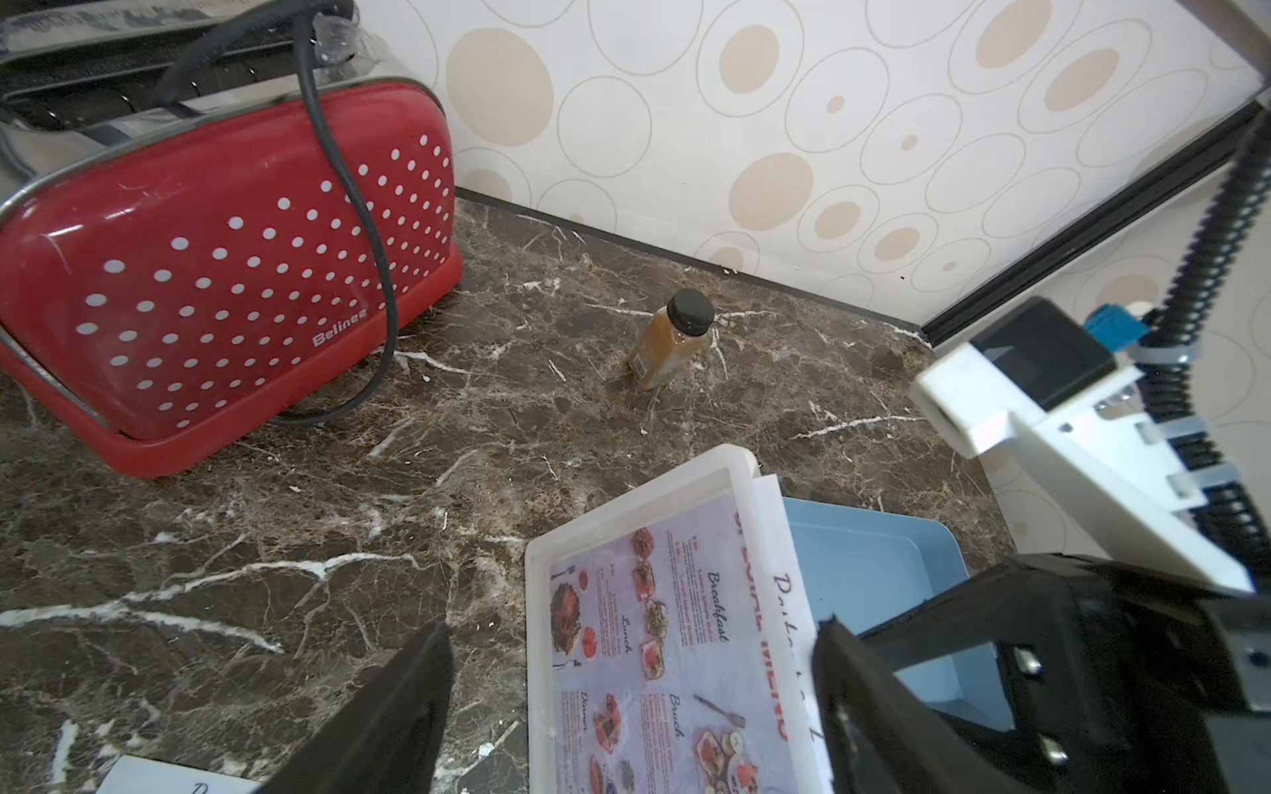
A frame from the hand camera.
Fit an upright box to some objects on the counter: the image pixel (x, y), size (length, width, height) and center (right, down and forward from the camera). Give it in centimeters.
1. spice bottle: [678, 331]; [4.4, 4.1, 10.7]; [3.2, -4.5, 43.9] cm

